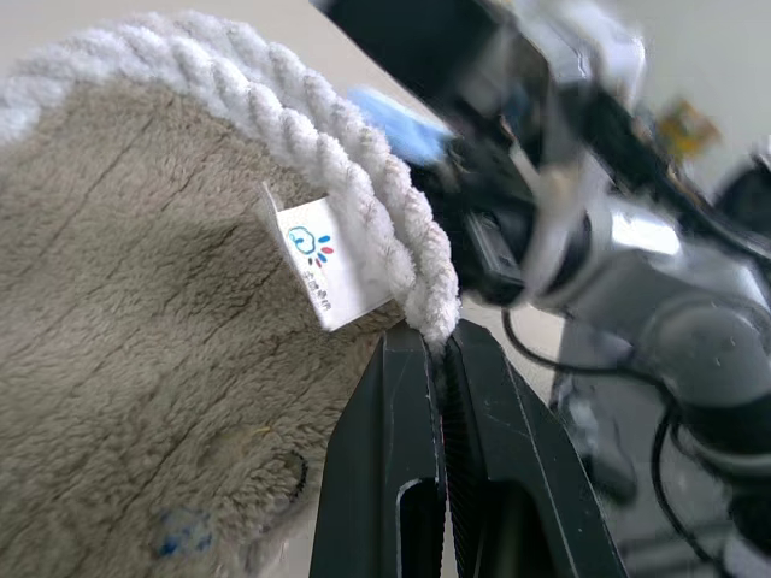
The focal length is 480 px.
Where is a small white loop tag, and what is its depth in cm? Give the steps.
Pixel: (346, 288)
Opposite edges: (291, 262), (348, 232)
Size in pixels = √((348 - 291)² + (262 - 232)²) = 64 px
Physical size ≈ 1.4 cm
Distance from the camera = focal length · physical size / size in pixels = 480 · 1.4 / 64 = 10.5 cm
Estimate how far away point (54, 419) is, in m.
0.090
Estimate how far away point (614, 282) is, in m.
0.199
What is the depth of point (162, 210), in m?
0.103
